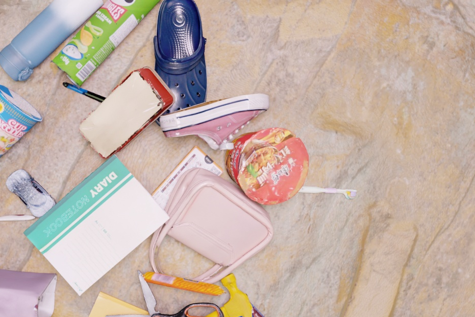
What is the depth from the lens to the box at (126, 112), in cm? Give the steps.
Edge pixels: (90, 144), (163, 80)
True span across the line of sight ≈ 17.3 cm
Span in the image = sqrt((163 - 90)^2 + (144 - 80)^2) = 97 px
Focal length ≈ 470 px
Depth = focal length * true span / span in the image = 470 * 17.3 / 97 = 83.8 cm
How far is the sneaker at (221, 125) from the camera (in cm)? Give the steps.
Edge pixels: (160, 127), (269, 105)
True span across the line of sight ≈ 20.1 cm
Span in the image = sqrt((269 - 160)^2 + (127 - 105)^2) = 111 px
Depth = focal length * true span / span in the image = 470 * 20.1 / 111 = 85.1 cm
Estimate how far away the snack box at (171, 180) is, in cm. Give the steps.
Edge pixels: (210, 157), (163, 208)
True span across the line of sight ≈ 13.5 cm
Span in the image = sqrt((210 - 163)^2 + (208 - 157)^2) = 69 px
Depth = focal length * true span / span in the image = 470 * 13.5 / 69 = 92.0 cm
